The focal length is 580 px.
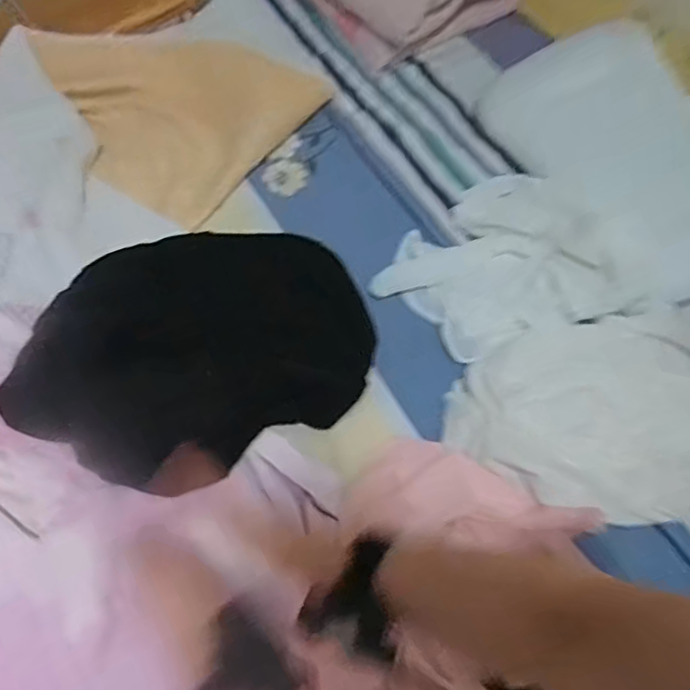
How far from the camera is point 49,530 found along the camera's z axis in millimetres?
620

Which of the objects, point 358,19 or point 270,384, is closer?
point 270,384

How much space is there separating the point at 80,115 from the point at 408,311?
0.65 m

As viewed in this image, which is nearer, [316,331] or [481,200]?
[316,331]

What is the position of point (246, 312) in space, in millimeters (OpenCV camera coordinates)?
(-145, -39, 828)

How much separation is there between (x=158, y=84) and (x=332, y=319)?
1.935ft

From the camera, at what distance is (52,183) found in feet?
3.03

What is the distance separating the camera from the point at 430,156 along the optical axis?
107.1 cm

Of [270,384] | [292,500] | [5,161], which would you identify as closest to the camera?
[292,500]

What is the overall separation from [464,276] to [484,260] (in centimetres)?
3.8

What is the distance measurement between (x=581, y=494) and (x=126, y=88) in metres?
1.00

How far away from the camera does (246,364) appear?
81.9cm

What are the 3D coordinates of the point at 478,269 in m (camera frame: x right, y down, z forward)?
(0.184, -0.097, 0.876)

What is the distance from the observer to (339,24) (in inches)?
47.63

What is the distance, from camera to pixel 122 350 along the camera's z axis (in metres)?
0.77

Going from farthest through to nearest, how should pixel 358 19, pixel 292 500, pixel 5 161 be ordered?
pixel 358 19 → pixel 5 161 → pixel 292 500

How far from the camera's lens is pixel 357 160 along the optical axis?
1.07m

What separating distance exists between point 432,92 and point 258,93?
319mm

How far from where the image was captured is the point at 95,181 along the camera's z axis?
3.182 feet

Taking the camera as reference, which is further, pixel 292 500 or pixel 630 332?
pixel 630 332

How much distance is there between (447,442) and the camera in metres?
0.76

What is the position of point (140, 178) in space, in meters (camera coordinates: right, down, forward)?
(-0.346, -0.266, 0.986)

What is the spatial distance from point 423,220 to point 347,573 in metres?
0.71
